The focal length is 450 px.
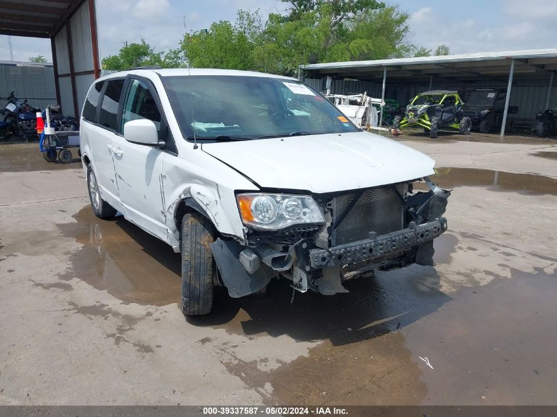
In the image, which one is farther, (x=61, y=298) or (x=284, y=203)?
(x=61, y=298)

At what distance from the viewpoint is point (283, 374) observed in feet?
9.66

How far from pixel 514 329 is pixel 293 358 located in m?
1.81

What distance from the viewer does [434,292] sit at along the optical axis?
4.16 metres

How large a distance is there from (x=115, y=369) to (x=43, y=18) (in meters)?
18.3

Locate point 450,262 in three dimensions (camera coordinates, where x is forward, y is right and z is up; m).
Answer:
(4.87, 1.88, -0.59)

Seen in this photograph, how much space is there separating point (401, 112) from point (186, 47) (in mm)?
13352

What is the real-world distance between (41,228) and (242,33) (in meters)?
21.2

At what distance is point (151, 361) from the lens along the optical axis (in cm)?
306

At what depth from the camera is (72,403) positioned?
264cm

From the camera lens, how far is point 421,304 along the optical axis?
154 inches

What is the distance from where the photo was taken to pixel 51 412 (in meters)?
2.57

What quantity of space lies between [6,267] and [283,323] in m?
3.05

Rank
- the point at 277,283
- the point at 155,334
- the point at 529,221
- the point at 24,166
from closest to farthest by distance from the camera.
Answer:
the point at 155,334, the point at 277,283, the point at 529,221, the point at 24,166

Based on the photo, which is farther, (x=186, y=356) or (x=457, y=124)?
(x=457, y=124)

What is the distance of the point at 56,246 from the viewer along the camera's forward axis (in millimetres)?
5277

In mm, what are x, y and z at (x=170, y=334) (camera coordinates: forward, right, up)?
(3383, -819, -958)

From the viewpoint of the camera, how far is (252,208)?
9.55 ft

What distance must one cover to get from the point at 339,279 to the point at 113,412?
5.33ft

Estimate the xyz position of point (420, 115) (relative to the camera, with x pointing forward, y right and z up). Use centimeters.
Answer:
(1898, 605, 395)

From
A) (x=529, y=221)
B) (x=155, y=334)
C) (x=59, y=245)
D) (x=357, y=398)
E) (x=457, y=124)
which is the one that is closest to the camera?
(x=357, y=398)

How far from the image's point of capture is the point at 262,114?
4.04m
